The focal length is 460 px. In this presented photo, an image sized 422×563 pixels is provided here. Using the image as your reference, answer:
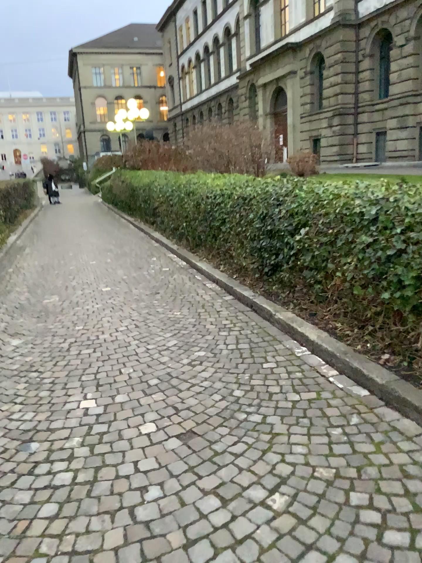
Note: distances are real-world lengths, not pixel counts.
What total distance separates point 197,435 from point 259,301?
7.78 ft

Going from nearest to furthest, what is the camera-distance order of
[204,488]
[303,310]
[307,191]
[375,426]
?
[204,488] → [375,426] → [303,310] → [307,191]

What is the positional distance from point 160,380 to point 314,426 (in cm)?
115

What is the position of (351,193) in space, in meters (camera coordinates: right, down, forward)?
(1.19, -0.68, 3.89)

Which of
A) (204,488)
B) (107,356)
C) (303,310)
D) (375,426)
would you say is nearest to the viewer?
(204,488)

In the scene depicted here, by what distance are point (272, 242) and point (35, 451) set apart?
125 inches

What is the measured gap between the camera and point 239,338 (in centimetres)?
391

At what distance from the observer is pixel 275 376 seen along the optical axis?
3182 millimetres

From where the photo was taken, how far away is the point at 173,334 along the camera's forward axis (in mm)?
4098

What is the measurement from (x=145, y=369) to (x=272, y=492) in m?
1.60

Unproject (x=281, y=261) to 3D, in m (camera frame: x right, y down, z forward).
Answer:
(0.73, -0.14, 4.74)

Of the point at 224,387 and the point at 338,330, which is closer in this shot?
the point at 224,387

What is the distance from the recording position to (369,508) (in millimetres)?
1906

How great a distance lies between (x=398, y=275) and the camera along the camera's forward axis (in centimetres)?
315

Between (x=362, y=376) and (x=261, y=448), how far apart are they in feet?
3.33

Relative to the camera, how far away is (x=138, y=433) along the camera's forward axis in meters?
2.58

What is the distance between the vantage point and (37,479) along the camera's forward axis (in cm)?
226

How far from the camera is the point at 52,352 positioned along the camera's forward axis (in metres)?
3.91

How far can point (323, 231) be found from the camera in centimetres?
403

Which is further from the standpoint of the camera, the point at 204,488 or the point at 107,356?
the point at 107,356

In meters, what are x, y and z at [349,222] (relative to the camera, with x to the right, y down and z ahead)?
(1.10, -0.42, 3.67)

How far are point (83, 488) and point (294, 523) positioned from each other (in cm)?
98
